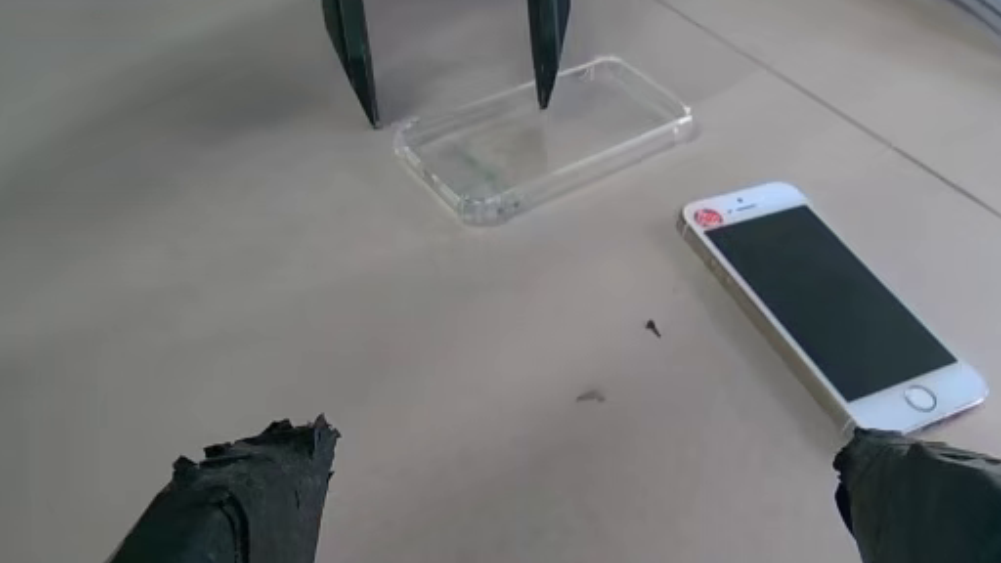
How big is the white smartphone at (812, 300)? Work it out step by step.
Real span ≈ 12.2 cm
Edge pixels: (709, 197), (934, 424)
Span in the image = √((934 − 709)² + (424 − 197)²) = 320 px
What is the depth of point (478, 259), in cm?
29.0
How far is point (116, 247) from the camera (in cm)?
28.9
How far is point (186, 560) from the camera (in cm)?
6.5
